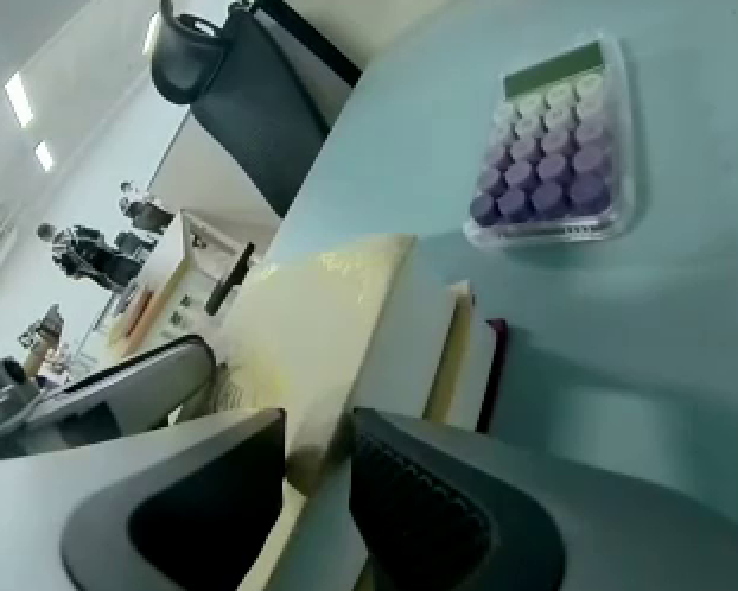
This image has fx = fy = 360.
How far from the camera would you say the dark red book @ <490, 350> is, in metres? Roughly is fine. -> about 0.17 metres
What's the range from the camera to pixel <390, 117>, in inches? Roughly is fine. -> about 16 inches
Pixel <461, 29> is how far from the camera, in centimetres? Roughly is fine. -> about 38 centimetres
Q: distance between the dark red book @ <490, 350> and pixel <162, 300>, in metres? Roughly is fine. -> about 1.09 metres
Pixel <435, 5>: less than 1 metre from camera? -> yes
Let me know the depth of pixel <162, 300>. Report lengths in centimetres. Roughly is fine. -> about 101 centimetres
